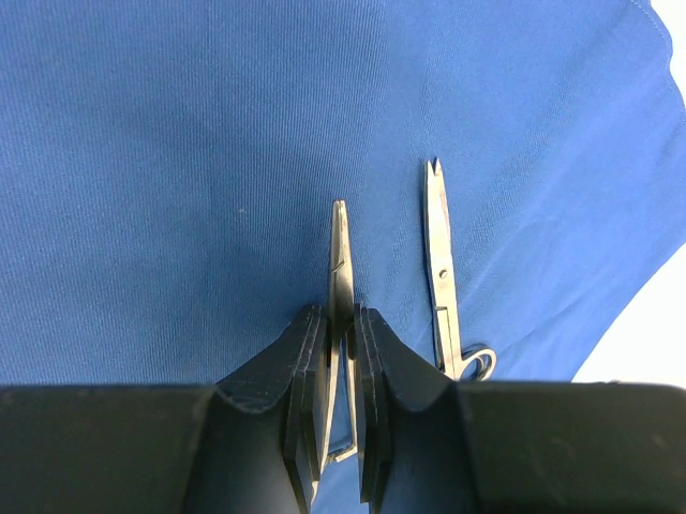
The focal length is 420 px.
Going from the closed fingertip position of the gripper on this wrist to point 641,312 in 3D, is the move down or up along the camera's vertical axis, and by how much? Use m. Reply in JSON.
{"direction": "down", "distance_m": 0.025}

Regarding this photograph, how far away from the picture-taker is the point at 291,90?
108 millimetres

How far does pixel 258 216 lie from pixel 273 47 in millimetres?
44

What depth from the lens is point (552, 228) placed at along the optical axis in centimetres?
20.0

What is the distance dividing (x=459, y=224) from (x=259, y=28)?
0.101 m

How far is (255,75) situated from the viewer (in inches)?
4.03

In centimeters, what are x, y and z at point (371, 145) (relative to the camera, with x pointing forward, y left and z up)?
(12.8, -0.9, 3.4)

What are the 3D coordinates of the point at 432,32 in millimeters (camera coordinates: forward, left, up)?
(122, -27, 65)

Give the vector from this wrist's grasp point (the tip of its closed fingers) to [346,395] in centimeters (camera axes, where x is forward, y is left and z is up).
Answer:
(1.6, -0.5, -3.6)

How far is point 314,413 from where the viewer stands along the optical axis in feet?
0.283

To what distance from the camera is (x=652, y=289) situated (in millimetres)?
311

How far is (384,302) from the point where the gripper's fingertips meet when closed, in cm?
2.3

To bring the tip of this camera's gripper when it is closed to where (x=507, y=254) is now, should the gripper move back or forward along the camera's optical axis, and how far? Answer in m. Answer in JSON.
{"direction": "forward", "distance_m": 0.040}

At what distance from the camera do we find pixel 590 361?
307mm

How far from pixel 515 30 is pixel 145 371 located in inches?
6.18

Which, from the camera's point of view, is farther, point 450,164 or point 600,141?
point 600,141

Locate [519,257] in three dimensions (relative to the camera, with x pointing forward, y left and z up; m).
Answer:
(0.195, -0.083, -0.001)

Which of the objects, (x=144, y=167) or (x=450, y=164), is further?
(x=450, y=164)

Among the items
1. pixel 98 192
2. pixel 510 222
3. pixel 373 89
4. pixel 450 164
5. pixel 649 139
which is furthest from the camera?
pixel 649 139

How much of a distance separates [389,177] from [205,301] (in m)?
0.069

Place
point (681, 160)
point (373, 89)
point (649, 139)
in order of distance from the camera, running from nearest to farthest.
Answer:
1. point (373, 89)
2. point (649, 139)
3. point (681, 160)

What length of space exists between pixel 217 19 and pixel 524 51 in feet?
0.343

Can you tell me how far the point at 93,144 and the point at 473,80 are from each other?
112 millimetres

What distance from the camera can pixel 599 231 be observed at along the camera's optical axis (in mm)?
225

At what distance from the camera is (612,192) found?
21.4cm

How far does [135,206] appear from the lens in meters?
0.101

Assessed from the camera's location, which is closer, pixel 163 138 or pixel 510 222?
pixel 163 138
